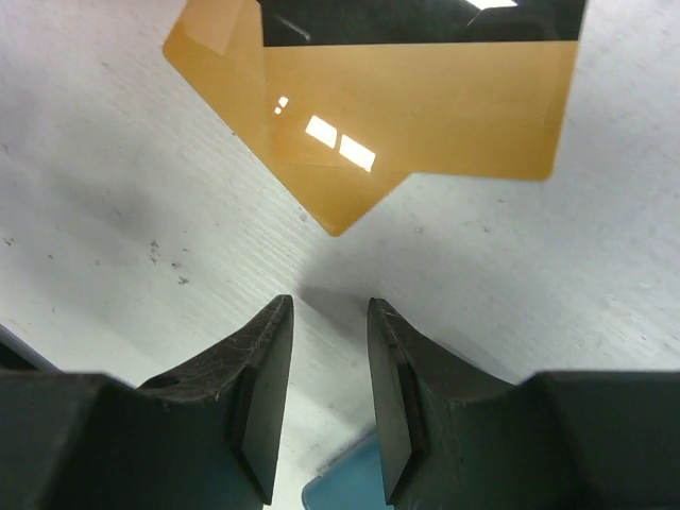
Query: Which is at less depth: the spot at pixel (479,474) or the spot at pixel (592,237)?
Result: the spot at pixel (479,474)
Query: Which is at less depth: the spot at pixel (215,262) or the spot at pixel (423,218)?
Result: the spot at pixel (423,218)
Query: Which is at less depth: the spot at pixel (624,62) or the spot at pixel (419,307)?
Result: the spot at pixel (624,62)
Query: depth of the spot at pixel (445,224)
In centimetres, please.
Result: 13.0 cm
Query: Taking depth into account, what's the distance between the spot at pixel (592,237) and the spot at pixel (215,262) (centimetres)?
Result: 13.1 cm
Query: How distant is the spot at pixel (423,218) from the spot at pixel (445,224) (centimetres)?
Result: 0.7 cm
